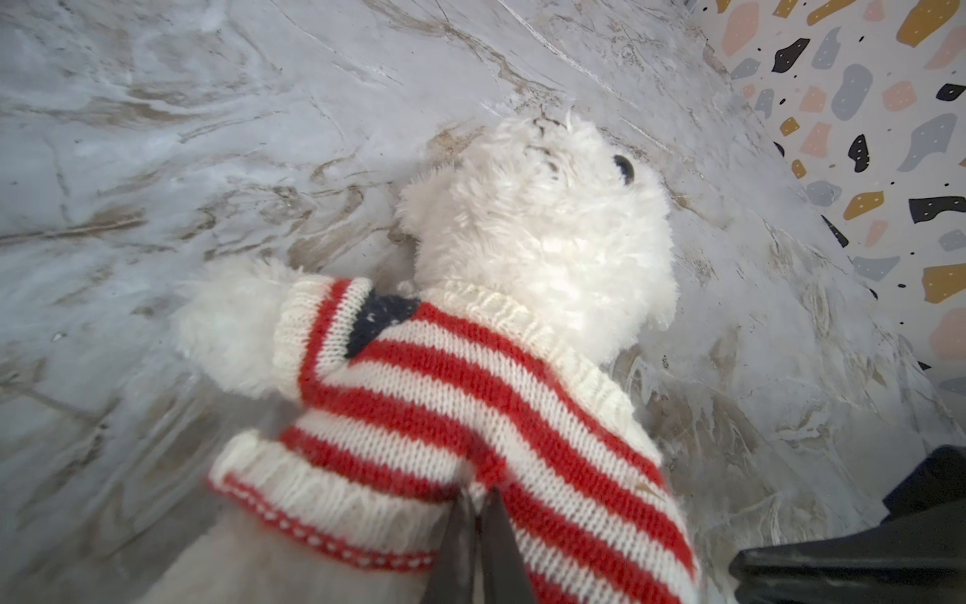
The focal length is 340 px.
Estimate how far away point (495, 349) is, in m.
0.102
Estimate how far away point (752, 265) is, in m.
0.332
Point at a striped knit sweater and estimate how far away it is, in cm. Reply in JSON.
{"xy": [448, 397], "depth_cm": 9.2}
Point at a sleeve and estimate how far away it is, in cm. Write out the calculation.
Position in the image: (337, 315)
Endpoints: (298, 281), (356, 354)
Size in the image = √((356 - 298)² + (354 - 281)²) = 93 px
Physical size ≈ 3.1 cm
Distance from the camera = focal length · physical size / size in the image = 340 · 3.1 / 93 = 11.3 cm
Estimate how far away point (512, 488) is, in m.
0.085
